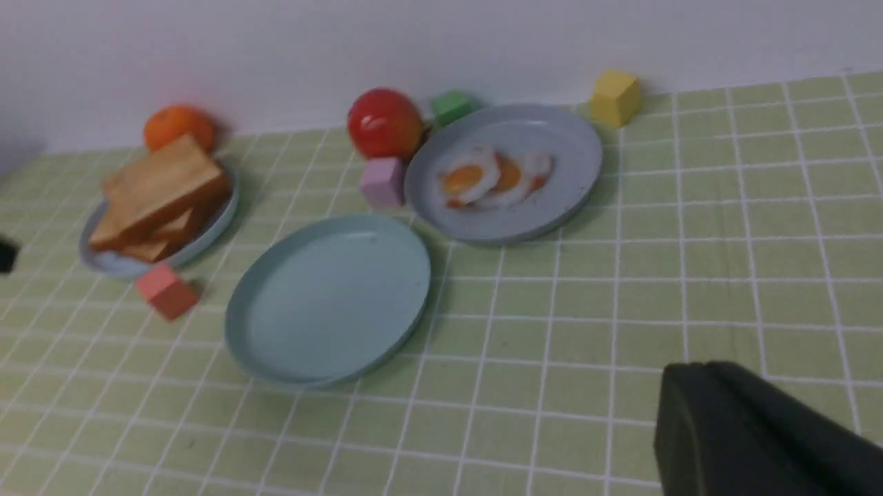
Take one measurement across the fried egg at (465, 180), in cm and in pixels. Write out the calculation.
Real span ≈ 6.3 cm
Edges: (446, 197), (496, 156)
Span in the image = √((496 - 446)² + (197 - 156)²) = 65 px
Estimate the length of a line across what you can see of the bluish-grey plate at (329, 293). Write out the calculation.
Real span ≈ 18.3 cm
Edges: (236, 359), (422, 244)
Span in the image = √((422 - 236)² + (359 - 244)²) = 219 px
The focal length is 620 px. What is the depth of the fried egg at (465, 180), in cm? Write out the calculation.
Depth = focal length × real span / span in the image = 620 × 6.3 / 65 = 60.1 cm
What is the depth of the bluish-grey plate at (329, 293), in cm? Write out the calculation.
Depth = focal length × real span / span in the image = 620 × 18.3 / 219 = 51.8 cm
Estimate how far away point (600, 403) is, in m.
0.430
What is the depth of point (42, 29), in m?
0.723
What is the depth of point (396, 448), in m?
0.447
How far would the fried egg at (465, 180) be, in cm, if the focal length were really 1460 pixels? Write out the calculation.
Depth = focal length × real span / span in the image = 1460 × 6.3 / 65 = 141.5 cm
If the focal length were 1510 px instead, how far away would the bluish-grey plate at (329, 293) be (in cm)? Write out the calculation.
Depth = focal length × real span / span in the image = 1510 × 18.3 / 219 = 126.2 cm
